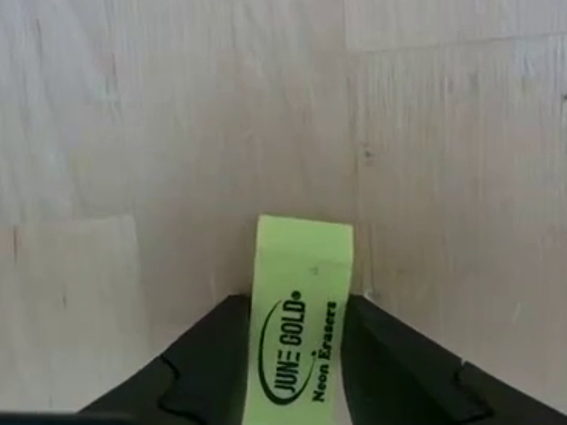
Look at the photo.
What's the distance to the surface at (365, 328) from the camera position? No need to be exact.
9 centimeters.

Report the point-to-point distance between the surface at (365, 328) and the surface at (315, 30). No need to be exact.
6 centimeters.

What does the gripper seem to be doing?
Grasping or releasing a small object

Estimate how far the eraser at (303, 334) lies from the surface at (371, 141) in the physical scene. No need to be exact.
4 centimeters.

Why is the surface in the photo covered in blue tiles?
The surface isn't blue tile; it looks like light-colored wood.

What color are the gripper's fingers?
The gripper's fingers are black.

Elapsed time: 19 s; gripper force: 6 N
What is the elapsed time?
19 s

